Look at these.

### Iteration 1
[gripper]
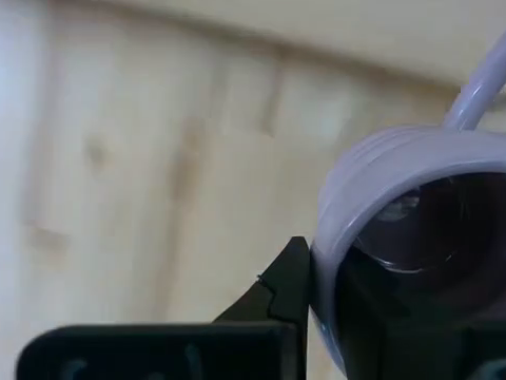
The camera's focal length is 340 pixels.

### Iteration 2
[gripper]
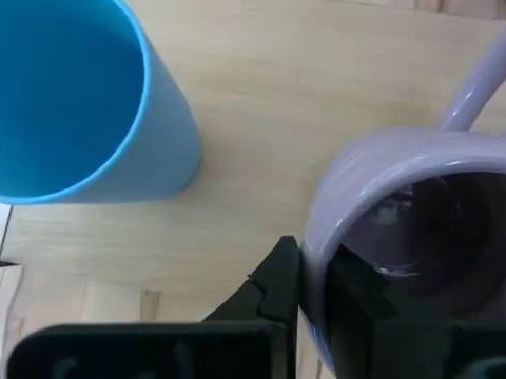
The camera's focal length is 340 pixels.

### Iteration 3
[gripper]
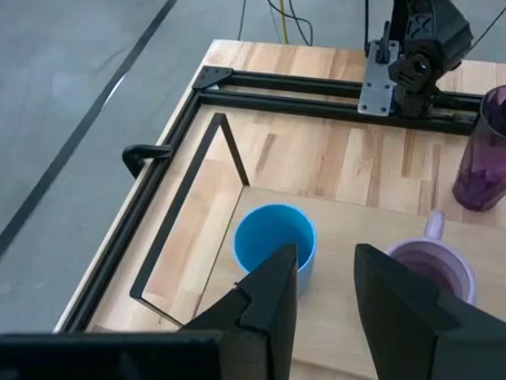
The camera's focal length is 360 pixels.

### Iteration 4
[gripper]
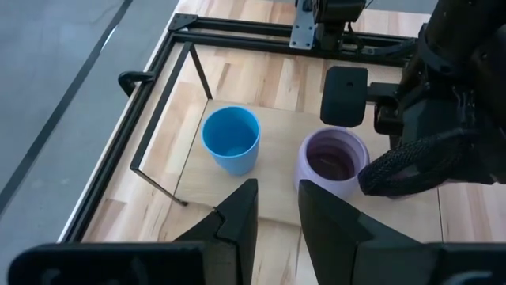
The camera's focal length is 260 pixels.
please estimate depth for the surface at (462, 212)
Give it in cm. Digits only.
42.0

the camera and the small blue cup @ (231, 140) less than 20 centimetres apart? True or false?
false

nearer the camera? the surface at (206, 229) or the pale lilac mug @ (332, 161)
surface at (206, 229)

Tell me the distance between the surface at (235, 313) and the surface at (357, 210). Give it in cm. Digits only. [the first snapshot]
3.8

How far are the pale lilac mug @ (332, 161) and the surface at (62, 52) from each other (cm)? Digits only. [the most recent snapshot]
226.9

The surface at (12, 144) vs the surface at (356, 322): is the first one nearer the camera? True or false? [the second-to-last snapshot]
false

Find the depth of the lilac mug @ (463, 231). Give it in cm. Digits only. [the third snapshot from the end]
13.3

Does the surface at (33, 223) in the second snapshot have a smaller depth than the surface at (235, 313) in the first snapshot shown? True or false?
false

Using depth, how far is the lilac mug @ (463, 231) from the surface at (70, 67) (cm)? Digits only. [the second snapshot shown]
18.6

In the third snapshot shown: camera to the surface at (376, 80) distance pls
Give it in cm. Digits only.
59.4

